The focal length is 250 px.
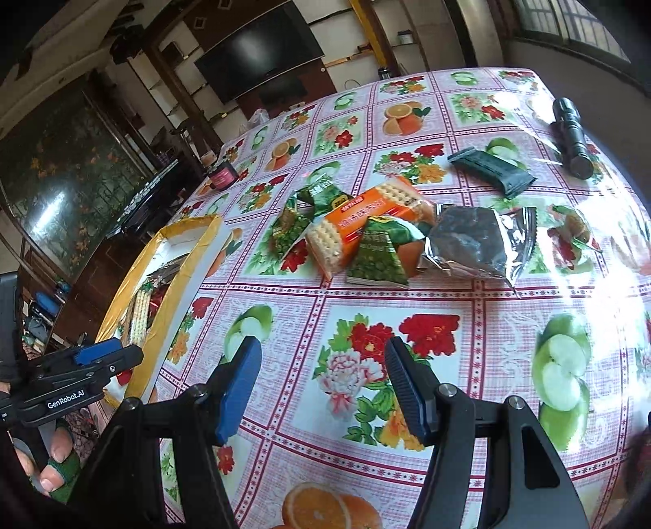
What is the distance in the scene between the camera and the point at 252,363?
0.103 metres

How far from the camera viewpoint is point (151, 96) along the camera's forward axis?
1909 mm

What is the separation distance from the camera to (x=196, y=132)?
136.3 cm

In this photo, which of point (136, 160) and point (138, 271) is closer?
point (138, 271)

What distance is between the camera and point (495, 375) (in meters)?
0.111

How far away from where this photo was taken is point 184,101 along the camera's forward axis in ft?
6.761

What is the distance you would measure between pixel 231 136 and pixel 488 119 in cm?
302.6

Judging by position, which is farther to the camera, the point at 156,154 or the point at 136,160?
the point at 156,154

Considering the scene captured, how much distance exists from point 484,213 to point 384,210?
0.278 feet

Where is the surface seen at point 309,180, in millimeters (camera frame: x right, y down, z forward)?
(-18, -133, 334)

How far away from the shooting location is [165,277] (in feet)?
0.837

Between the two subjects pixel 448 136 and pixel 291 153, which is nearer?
pixel 448 136

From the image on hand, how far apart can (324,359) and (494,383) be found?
11.4 cm

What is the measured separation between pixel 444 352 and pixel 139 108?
13.351 feet

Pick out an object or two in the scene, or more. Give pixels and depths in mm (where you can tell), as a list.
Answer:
- dark packet [490, 171]: 193 mm
- box [171, 309]: 249 mm
- silver bag [476, 244]: 143 mm
- orange cracker pack [343, 229]: 212 mm
- black torch [572, 136]

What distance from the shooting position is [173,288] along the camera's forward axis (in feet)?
0.828

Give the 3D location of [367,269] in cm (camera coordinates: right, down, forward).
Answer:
(3.3, -0.4, 18.4)

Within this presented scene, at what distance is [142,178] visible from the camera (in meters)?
2.515
